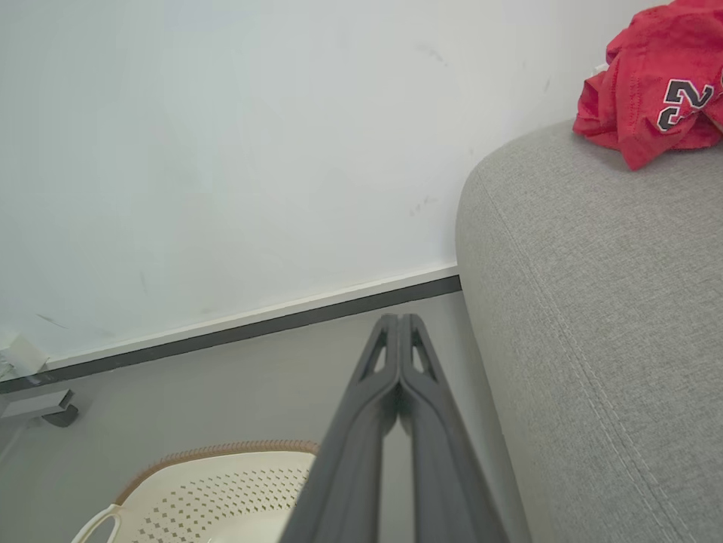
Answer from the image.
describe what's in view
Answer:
A gripper points toward a grey floor and white wall, with a cream basket at the lower left and a grey upholstered piece of furniture on the right with crumpled red fabric on top.
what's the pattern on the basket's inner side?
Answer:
rows of small holes
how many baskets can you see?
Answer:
There is one basket.
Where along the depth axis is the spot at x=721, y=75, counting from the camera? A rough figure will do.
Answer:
22 cm, roughly.
